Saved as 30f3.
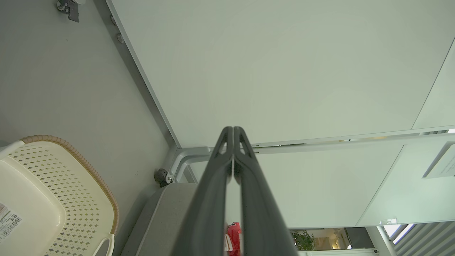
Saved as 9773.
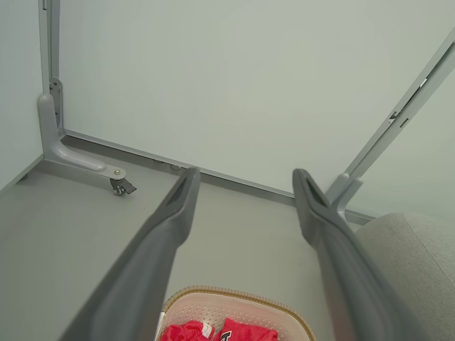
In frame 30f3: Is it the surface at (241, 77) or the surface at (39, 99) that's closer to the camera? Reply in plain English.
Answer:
The surface at (39, 99) is closest.
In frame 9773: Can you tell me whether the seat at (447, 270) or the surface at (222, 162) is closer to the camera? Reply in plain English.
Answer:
The nearer one is the seat at (447, 270).
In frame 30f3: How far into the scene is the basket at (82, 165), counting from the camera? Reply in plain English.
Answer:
0.357 metres, roughly.
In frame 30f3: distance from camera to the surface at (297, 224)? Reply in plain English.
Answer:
The surface at (297, 224) sits about 1.390 metres away.
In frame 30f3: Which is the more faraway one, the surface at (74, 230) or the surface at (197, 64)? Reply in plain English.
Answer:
The more distant is the surface at (197, 64).
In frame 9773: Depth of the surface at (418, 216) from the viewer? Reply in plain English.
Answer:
Around 0.561 metres.
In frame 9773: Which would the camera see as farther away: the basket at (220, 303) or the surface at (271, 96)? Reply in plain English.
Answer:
The surface at (271, 96) is the more distant one.
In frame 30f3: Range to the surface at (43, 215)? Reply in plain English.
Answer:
0.373 metres or so.
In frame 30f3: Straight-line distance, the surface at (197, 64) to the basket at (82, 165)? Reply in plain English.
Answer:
0.479 metres or so.
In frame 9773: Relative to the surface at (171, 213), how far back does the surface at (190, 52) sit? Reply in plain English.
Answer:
0.518 metres, approximately.
